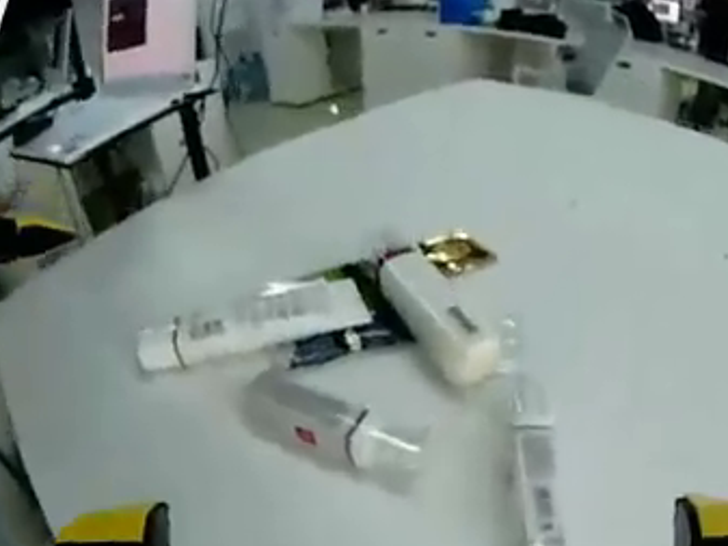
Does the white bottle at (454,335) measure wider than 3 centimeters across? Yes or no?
yes
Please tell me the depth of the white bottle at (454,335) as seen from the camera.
The depth is 0.31 meters.
